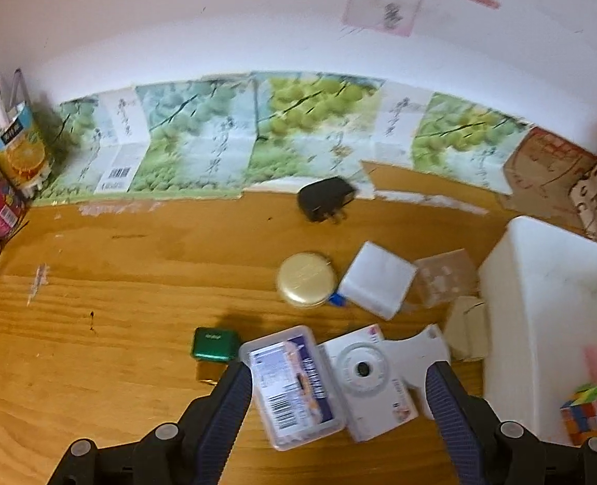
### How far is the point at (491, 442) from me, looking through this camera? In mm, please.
58mm

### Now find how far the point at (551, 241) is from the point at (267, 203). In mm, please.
317mm

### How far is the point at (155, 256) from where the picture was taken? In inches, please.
12.4in

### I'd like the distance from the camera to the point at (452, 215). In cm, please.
36.0cm

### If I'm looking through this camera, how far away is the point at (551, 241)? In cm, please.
26.2cm

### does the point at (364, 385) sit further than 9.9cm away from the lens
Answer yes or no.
yes

